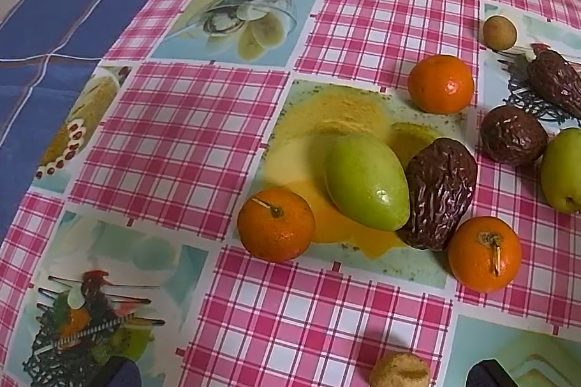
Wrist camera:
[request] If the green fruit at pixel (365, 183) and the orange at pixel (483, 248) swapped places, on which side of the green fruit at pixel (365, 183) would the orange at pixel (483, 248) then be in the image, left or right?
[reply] left
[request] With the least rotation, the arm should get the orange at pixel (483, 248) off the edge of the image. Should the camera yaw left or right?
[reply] left
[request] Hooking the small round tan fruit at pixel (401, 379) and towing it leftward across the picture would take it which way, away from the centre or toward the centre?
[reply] toward the centre
